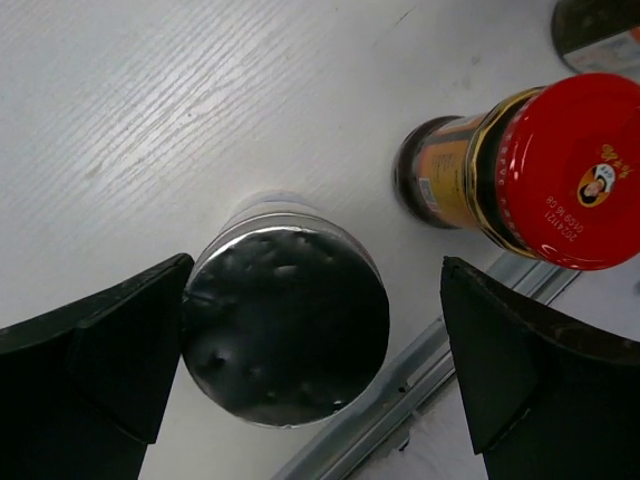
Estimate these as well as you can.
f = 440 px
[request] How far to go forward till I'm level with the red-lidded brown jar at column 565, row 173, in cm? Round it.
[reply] 2
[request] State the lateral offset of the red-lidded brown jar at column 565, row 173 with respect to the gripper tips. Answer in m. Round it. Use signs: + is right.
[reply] 0.08
